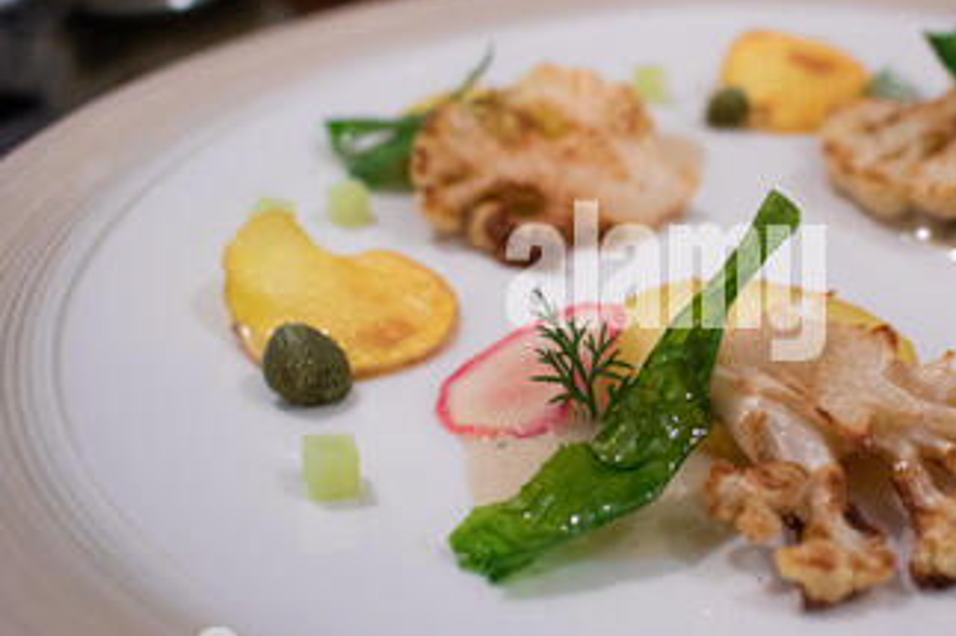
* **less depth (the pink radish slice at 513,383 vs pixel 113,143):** The pink radish slice at 513,383.
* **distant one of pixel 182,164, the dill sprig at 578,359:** Pixel 182,164.
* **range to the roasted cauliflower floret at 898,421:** 11 inches.
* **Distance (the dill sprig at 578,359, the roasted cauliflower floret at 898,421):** 2 inches.
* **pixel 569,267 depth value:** 13 inches.
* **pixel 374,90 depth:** 15 inches.
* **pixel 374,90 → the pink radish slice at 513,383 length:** 5 inches.
